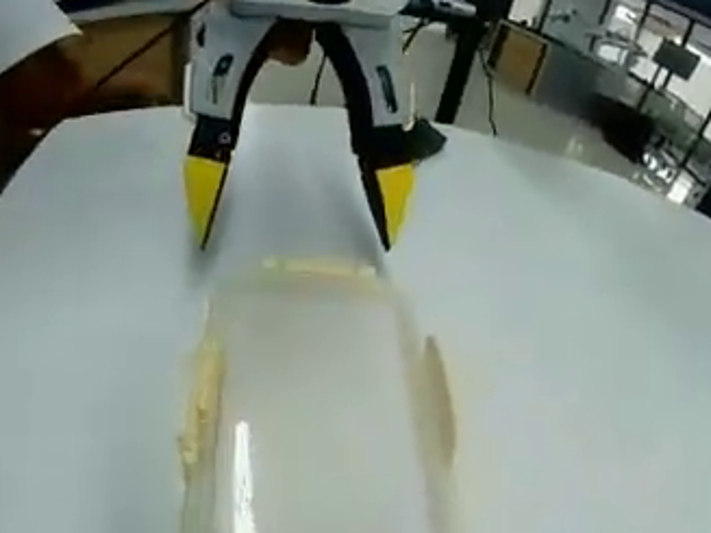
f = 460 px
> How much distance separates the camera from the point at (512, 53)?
420.5 cm.
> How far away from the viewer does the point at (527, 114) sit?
367.7 cm.
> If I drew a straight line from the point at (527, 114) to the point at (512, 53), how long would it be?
104.7 cm.
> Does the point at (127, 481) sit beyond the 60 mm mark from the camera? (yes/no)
Yes.
